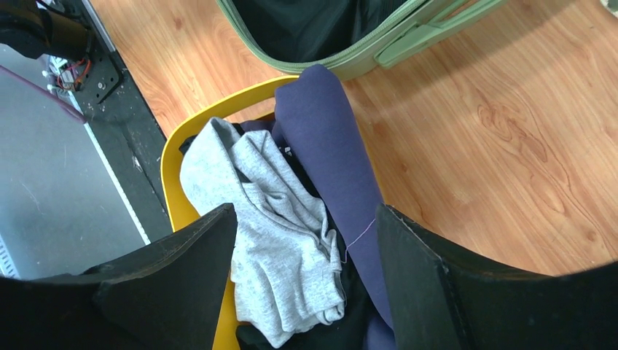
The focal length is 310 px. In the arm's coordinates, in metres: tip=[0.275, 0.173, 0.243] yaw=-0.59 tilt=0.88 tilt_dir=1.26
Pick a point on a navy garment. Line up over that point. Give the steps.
Navy garment: pixel (328, 131)
Spot straight below the gripper: (332, 194)
Offset right in the image ≈ 0.000 m
Offset up in the image ≈ 0.043 m
Image right, in the arm's axes = (cos(yaw), sin(yaw)) = (cos(-0.59), sin(-0.59)) = (0.831, -0.556)
Image up, in the arm's axes = (-sin(yaw), cos(yaw)) = (0.556, 0.831)
Move = offset right * image right + offset up * image up = 0.000 * (0.831, -0.556) + 0.043 * (0.556, 0.831) = (0.024, 0.036) m
Goal = tip + move = (0.275, 0.173) + (0.024, 0.036) = (0.299, 0.209) m
Distance to move = sqrt(0.024^2 + 0.036^2) = 0.043 m
Lined up to begin with (within 0.02 m)? 0.043 >= 0.02, so no
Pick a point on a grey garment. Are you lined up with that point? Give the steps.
Grey garment: pixel (270, 219)
Spot straight below the gripper: (332, 194)
Offset right in the image ≈ -0.043 m
Offset up in the image ≈ -0.019 m
Image right, in the arm's axes = (cos(yaw), sin(yaw)) = (cos(-0.59), sin(-0.59)) = (0.831, -0.556)
Image up, in the arm's axes = (-sin(yaw), cos(yaw)) = (0.556, 0.831)
Move = offset right * image right + offset up * image up = -0.043 * (0.831, -0.556) + (-0.019) * (0.556, 0.831) = (-0.046, 0.008) m
Goal = tip + move = (0.275, 0.173) + (-0.046, 0.008) = (0.229, 0.181) m
Distance to move = sqrt((-0.046)^2 + 0.008^2) = 0.047 m
Lined up (within 0.02 m)? 0.047 >= 0.02, so no
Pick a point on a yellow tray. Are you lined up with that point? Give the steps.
Yellow tray: pixel (175, 146)
Spot straight below the gripper: (332, 194)
Offset right in the image ≈ -0.178 m
Offset up in the image ≈ 0.040 m
Image right, in the arm's axes = (cos(yaw), sin(yaw)) = (cos(-0.59), sin(-0.59)) = (0.831, -0.556)
Image up, in the arm's axes = (-sin(yaw), cos(yaw)) = (0.556, 0.831)
Move = offset right * image right + offset up * image up = -0.178 * (0.831, -0.556) + 0.040 * (0.556, 0.831) = (-0.126, 0.132) m
Goal = tip + move = (0.275, 0.173) + (-0.126, 0.132) = (0.149, 0.305) m
Distance to move = sqrt((-0.126)^2 + 0.132^2) = 0.182 m
Lined up (within 0.02 m)? 0.182 >= 0.02, so no
